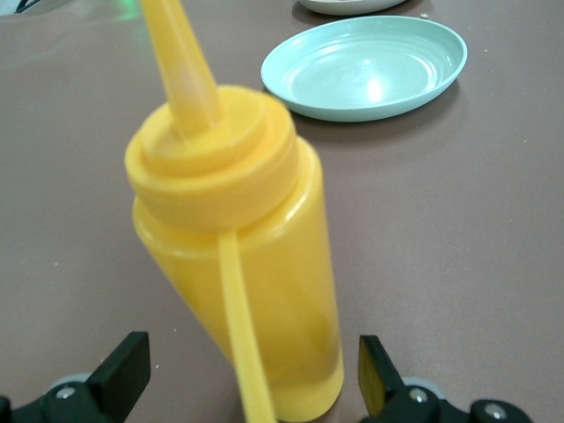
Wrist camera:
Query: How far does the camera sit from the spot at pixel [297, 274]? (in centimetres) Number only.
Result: 8.3
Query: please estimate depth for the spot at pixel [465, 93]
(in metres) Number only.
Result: 0.328
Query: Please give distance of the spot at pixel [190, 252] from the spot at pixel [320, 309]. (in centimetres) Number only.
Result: 4.8
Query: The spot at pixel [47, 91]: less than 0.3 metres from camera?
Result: No.
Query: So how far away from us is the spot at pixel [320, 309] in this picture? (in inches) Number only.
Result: 4.1
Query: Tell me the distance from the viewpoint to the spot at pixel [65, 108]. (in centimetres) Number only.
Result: 44.5
